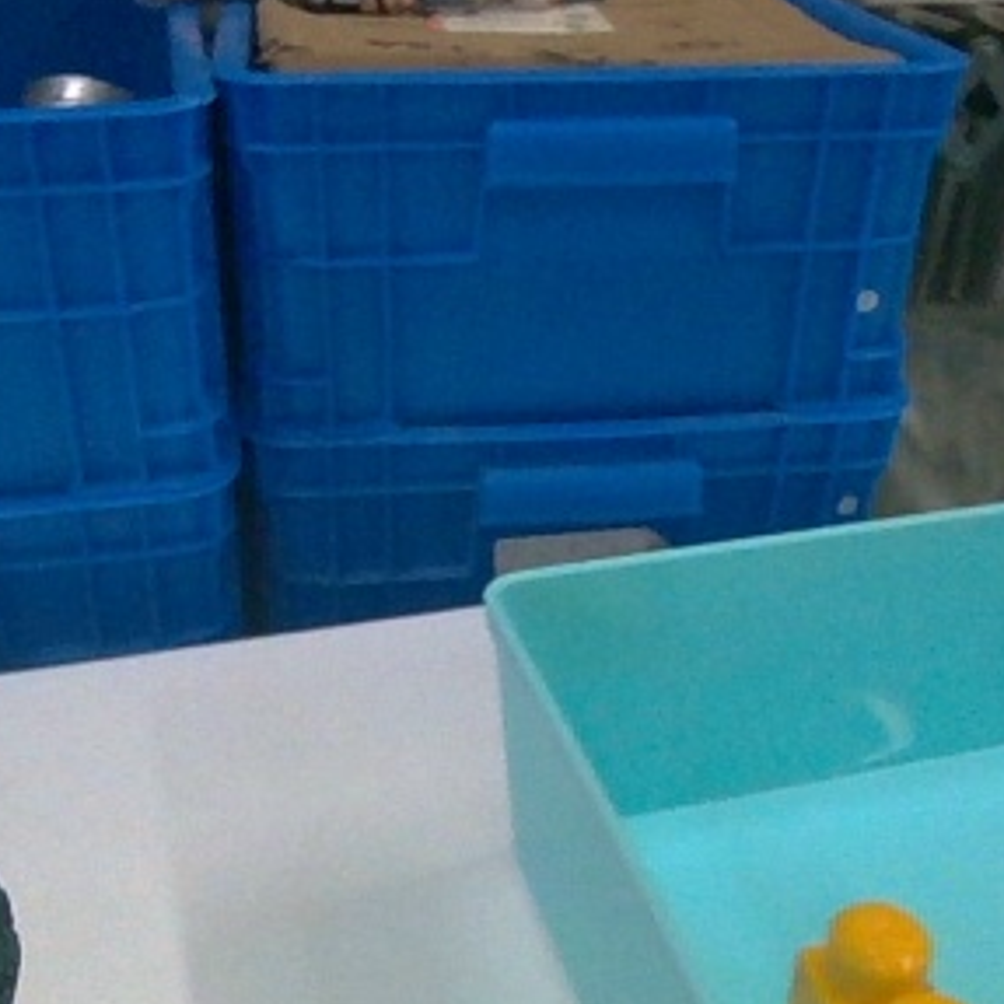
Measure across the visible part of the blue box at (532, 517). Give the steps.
Actual size ≈ 29.6 cm
Opposite edges: (262, 534), (869, 497)
Apparent size = √((869 - 262)² + (534 - 497)²) = 608 px
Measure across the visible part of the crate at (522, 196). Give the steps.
Actual size ≈ 30.4 cm
Opposite edges: (235, 210), (927, 177)
Apparent size = √((927 - 235)² + (210 - 177)²) = 693 px
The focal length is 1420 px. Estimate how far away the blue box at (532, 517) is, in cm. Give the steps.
Distance = focal length · actual size / apparent size = 1420 · 29.6 / 608 = 69.1 cm
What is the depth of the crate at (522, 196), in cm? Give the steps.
Distance = focal length · actual size / apparent size = 1420 · 30.4 / 693 = 62.3 cm
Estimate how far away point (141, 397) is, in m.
0.573
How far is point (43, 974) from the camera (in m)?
0.428
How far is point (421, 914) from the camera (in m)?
0.447
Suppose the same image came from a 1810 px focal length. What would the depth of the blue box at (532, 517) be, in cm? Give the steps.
Distance = focal length · actual size / apparent size = 1810 · 29.6 / 608 = 88.1 cm
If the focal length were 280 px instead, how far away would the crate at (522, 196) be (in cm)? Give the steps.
Distance = focal length · actual size / apparent size = 280 · 30.4 / 693 = 12.3 cm
